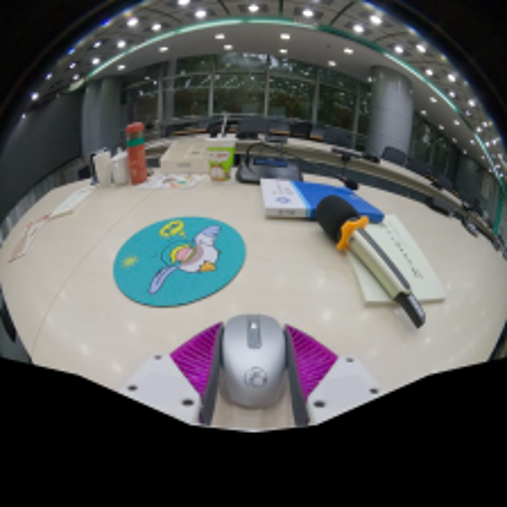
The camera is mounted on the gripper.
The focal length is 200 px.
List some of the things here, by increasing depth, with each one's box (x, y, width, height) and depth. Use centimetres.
- round teal mouse pad: [113, 217, 134, 89], 27.7 cm
- microphone with black foam: [315, 195, 111, 133], 30.8 cm
- cream paper notepad: [346, 215, 100, 91], 35.8 cm
- blue and white book: [260, 179, 125, 45], 42.5 cm
- red bottle: [127, 122, 20, 64], 46.7 cm
- green and white cup: [206, 138, 29, 43], 48.9 cm
- microphone with black foam: [337, 177, 23, 13], 50.2 cm
- black chair: [380, 147, 27, 18], 241.3 cm
- black chair: [290, 122, 22, 16], 248.2 cm
- black chair: [324, 127, 29, 22], 262.6 cm
- black chair: [267, 120, 23, 16], 377.2 cm

